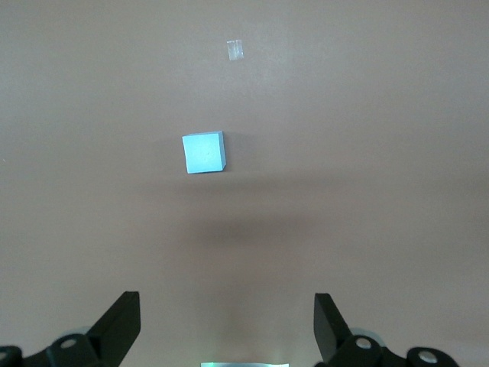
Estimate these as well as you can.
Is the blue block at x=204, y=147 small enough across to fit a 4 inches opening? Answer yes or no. yes
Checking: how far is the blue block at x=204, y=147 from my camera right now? 18.9 inches
